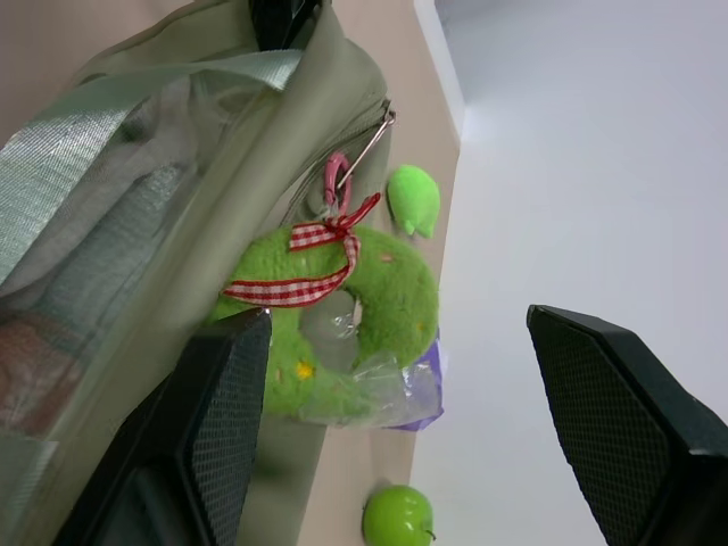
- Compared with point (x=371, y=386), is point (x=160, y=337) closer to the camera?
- yep
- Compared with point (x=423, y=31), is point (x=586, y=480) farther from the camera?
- nope
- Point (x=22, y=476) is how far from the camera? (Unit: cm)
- 8.5 centimeters
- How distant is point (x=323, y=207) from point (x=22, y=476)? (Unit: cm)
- 9.2 centimeters
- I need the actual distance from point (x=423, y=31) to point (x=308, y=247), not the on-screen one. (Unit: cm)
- 69.6 centimeters
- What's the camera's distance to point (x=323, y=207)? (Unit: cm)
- 13.2 centimeters
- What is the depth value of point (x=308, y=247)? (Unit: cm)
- 12.0 centimeters
